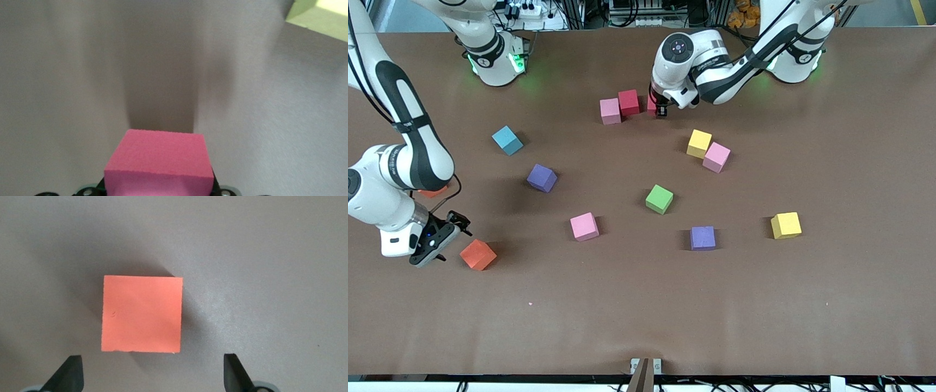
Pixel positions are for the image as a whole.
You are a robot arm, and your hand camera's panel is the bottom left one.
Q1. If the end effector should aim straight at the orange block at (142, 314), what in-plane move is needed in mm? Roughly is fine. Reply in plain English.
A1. 9 mm left and 24 mm up in the gripper's frame.

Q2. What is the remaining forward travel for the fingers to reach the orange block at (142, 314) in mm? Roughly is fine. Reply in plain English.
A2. 25 mm.

